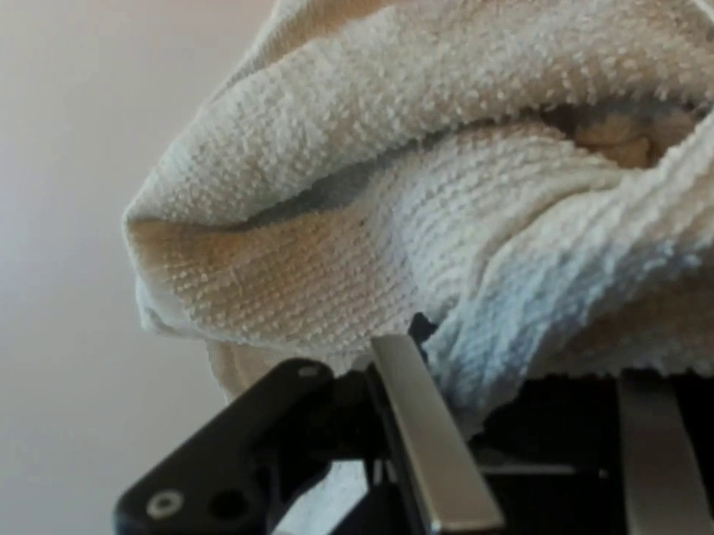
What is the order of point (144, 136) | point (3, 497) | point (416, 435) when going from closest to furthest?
point (416, 435) < point (144, 136) < point (3, 497)

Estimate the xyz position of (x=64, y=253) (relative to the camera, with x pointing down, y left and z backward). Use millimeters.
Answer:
(-7, 140, -254)

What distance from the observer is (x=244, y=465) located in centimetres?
8.8

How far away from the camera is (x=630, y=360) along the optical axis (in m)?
0.107

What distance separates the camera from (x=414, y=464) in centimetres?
8.4

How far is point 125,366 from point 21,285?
0.067m

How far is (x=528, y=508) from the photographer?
0.086m

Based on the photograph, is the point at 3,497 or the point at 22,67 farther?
the point at 3,497

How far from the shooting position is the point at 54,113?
0.761 ft

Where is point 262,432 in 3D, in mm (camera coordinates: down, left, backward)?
(29, 17, -96)

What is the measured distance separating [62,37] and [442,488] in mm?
232

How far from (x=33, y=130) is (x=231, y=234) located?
14.1 centimetres

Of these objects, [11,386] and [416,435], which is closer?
[416,435]

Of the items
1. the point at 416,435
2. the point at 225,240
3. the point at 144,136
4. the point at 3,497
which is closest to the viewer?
the point at 416,435

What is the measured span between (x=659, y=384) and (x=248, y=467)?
78 mm

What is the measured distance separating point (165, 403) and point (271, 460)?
192mm

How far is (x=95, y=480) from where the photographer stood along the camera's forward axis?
299 mm

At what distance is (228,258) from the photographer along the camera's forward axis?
16.2 centimetres

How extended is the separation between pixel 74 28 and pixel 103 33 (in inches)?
0.58

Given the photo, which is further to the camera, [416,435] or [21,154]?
[21,154]

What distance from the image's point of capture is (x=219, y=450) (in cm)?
9.1

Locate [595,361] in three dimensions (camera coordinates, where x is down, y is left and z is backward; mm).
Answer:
(18, -46, -109)

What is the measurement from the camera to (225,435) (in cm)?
9.5
